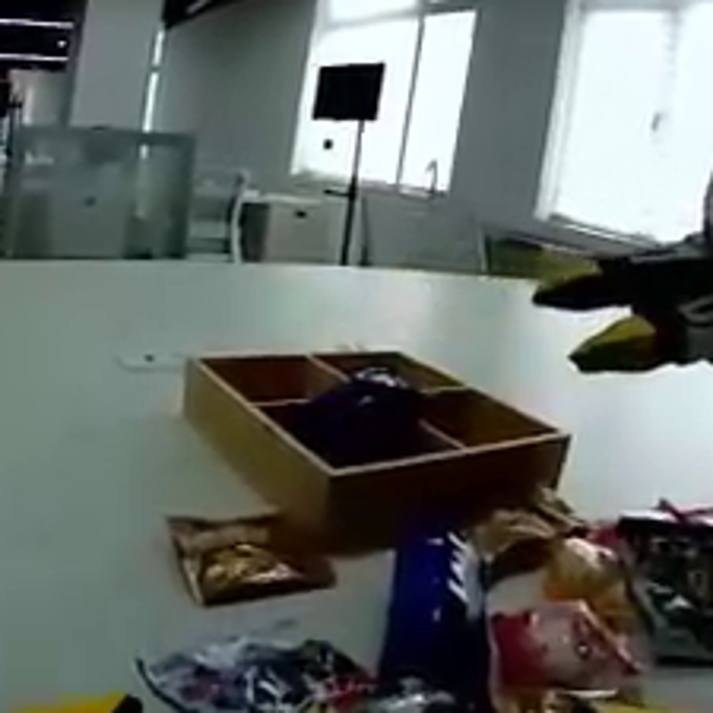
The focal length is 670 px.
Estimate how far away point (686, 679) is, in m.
0.273
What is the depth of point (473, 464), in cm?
39.7
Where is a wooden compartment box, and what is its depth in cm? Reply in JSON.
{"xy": [483, 451], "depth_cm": 40.1}
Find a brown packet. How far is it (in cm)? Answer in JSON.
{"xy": [251, 559], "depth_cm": 31.7}
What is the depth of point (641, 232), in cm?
262.1
